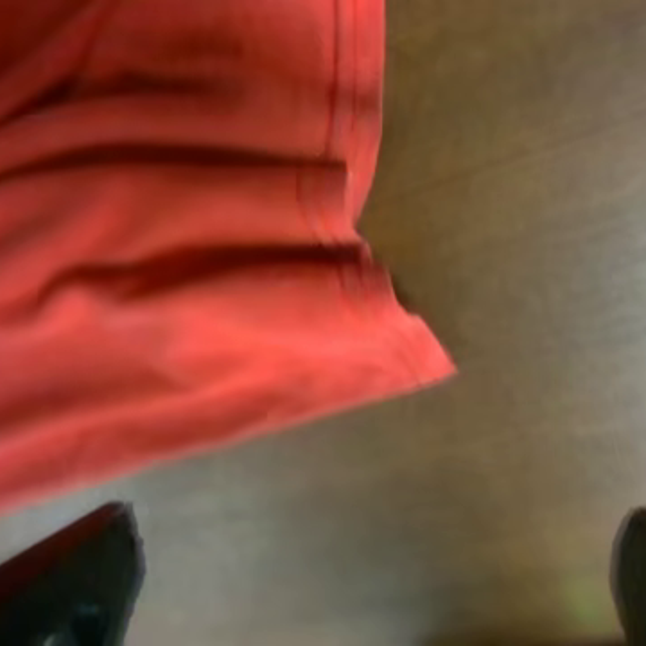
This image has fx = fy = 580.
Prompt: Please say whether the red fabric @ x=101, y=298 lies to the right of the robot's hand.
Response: nope

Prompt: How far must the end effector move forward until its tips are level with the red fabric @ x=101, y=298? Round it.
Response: 12 cm or so.

